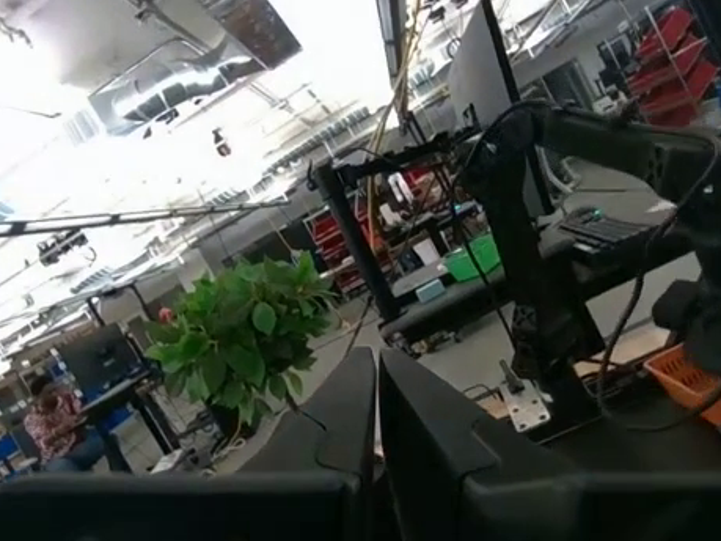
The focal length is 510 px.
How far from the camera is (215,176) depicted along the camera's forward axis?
5.033 meters

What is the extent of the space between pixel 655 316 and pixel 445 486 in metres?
0.608

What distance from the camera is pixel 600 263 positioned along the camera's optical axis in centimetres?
105.4

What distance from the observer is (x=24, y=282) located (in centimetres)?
458.1

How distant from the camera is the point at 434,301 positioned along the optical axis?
1.186 meters

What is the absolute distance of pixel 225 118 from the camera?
4992 mm

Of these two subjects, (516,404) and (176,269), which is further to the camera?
(176,269)

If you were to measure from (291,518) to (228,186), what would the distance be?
5286mm

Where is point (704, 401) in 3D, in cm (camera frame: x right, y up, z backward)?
(36.3, -13.9, -55.4)

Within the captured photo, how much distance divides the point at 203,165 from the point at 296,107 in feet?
3.575

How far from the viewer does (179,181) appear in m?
4.977

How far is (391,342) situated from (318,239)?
4.236m

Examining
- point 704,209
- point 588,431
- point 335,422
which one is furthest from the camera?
point 588,431

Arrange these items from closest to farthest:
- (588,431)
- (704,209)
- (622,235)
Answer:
(704,209), (588,431), (622,235)

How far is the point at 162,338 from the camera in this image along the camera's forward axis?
0.548 m

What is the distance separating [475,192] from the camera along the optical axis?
2.133 feet

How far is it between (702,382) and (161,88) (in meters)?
4.113

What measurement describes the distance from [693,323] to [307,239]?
490.0 cm

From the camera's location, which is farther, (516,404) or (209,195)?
(209,195)

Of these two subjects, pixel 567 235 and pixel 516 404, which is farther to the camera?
pixel 567 235

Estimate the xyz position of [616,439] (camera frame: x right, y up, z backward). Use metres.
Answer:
(0.308, -0.204, -0.626)

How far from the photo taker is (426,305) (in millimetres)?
1177

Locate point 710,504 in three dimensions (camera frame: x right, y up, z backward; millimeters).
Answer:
(24, -16, -36)
